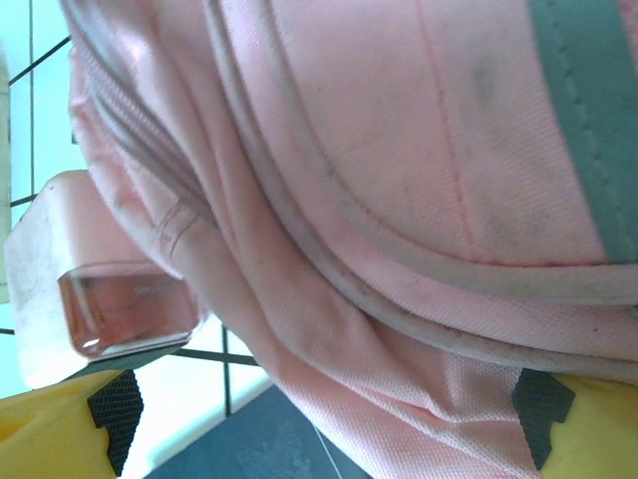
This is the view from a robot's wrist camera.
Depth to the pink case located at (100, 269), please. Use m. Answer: 0.145 m
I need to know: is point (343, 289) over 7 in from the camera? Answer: No
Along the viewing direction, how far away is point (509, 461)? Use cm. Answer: 8.6 cm
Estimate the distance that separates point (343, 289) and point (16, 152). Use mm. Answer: 333 mm
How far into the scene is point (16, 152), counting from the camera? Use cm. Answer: 30.7 cm
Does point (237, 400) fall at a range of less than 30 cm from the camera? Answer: Yes
